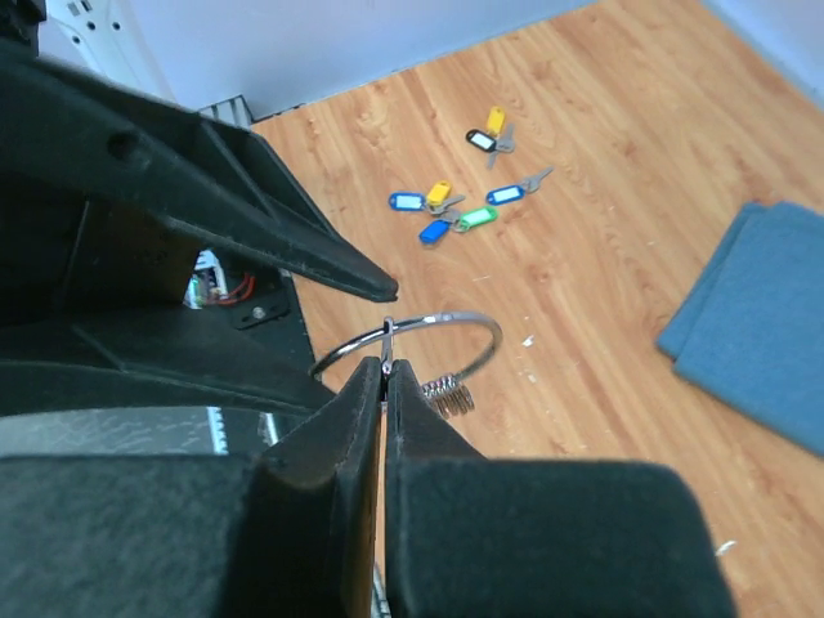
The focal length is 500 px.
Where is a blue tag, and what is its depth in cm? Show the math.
Position in the image: (433, 232)
Edge pixels: (423, 243), (445, 221)
Apparent size = sqrt((445 - 423)^2 + (243 - 221)^2) = 31 px
Actual size: about 4.0 cm
Distance = focal length * actual size / apparent size = 500 * 4.0 / 31 = 64.5 cm
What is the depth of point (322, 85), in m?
0.817
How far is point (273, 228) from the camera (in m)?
0.135
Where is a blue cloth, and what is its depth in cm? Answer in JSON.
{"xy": [744, 335], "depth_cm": 50.4}
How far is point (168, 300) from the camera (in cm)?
18.6
